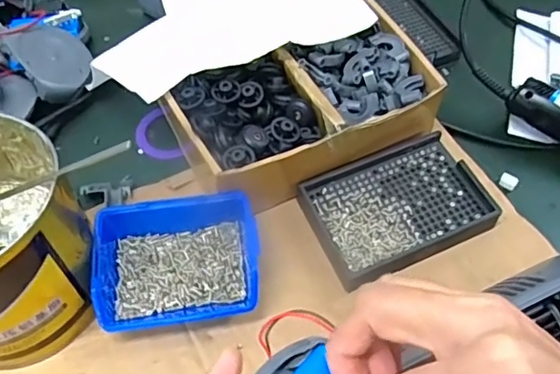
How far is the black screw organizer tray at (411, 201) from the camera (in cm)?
44.5
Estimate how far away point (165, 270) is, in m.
0.371
